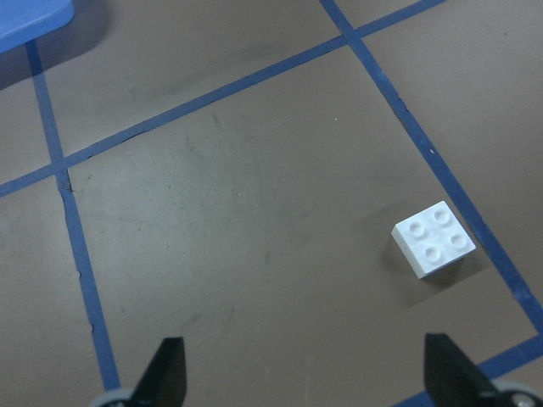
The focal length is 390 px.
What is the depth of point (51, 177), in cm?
29.1
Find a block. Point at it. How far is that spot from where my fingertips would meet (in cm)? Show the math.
Where the fingertips would meet: at (302, 345), depth ~ 16.0 cm
Block: at (433, 239), depth ~ 21.9 cm
Ahead = object depth - fingertip depth = 21.9 - 16.0 = 5.9 cm
Right of the fingertips ~ 7.7 cm
Down from the fingertips ~ -3.8 cm
Straight-line distance = sqrt(ahead**2 + right**2 + down**2) = sqrt(5.9**2 + 7.7**2 + (-3.8)**2) = 10.4 cm
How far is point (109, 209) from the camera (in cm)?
27.6
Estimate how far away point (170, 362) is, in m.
0.127
